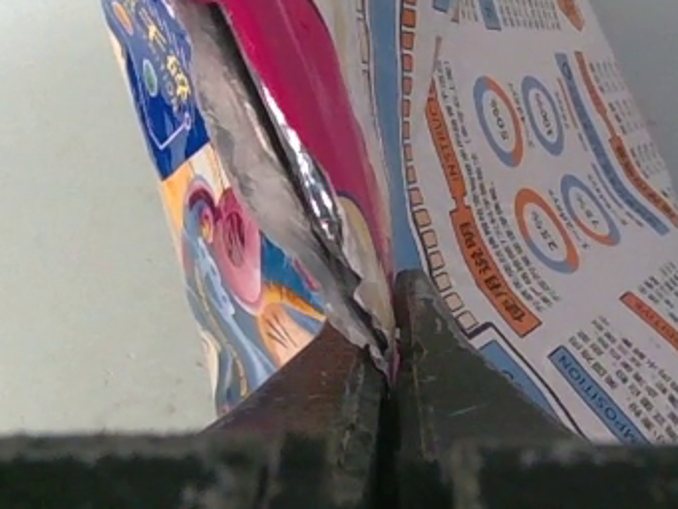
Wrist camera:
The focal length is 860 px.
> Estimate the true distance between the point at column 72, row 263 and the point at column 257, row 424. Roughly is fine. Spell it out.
Thirty-six centimetres
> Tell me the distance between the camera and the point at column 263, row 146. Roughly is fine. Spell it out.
Eleven centimetres
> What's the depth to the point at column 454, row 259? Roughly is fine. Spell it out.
Fifteen centimetres
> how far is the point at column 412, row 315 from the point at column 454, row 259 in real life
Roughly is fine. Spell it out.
Four centimetres
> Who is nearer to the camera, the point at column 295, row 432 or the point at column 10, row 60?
The point at column 295, row 432
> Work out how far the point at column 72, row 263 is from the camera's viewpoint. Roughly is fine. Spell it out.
Forty-three centimetres
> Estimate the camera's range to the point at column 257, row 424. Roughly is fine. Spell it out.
Eight centimetres
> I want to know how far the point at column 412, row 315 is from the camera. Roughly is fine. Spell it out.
Twelve centimetres
